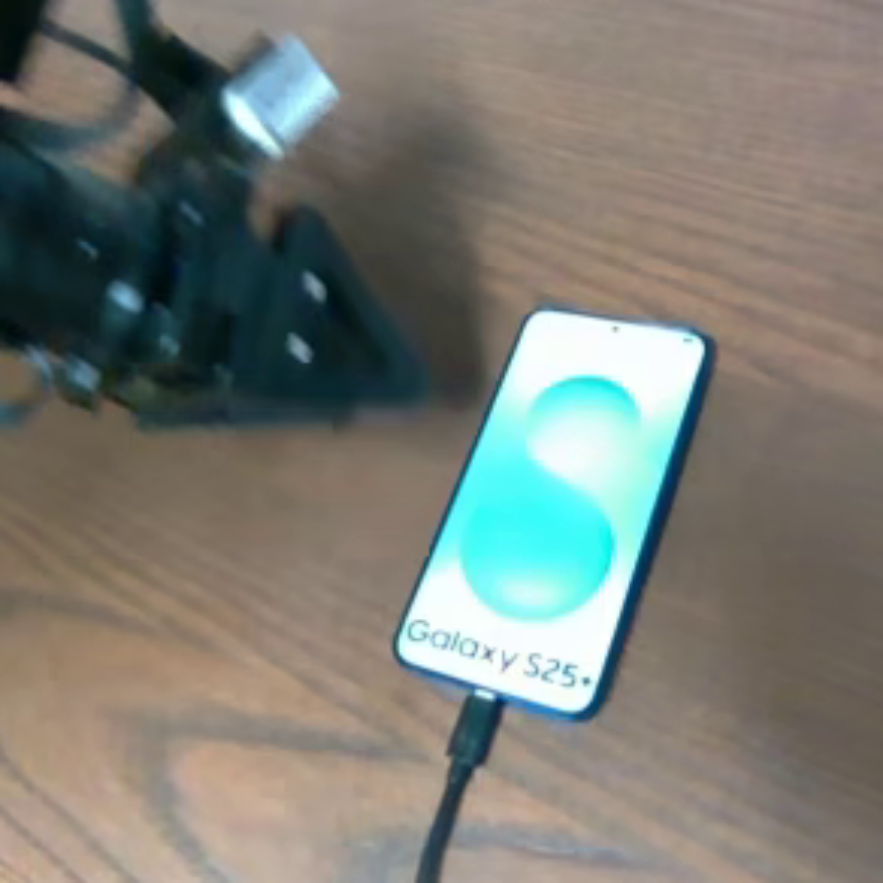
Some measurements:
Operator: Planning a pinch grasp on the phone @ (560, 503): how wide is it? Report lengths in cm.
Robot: I'd estimate 7 cm.
